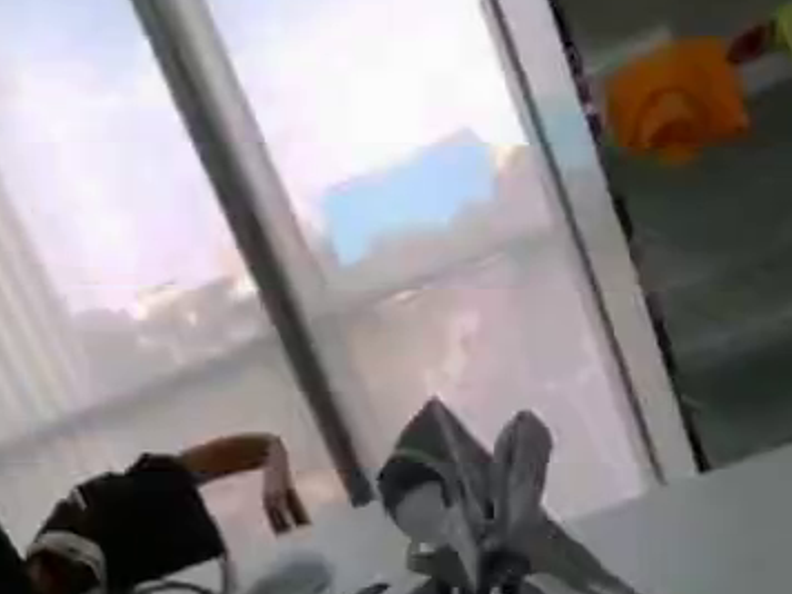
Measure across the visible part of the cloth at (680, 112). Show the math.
Physical span: about 15.6 cm
Edges: (652, 52), (698, 151)
Span in pixels = sqrt((698 - 652)^2 + (151 - 52)^2) = 109 px
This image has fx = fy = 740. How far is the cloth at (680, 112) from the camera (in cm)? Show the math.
Distance = focal length * physical span / span in pixels = 740 * 15.6 / 109 = 105.9 cm
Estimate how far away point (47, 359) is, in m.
1.878
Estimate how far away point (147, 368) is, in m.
1.870
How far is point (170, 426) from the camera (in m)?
1.905
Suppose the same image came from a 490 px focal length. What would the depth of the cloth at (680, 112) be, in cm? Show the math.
Distance = focal length * physical span / span in pixels = 490 * 15.6 / 109 = 70.1 cm
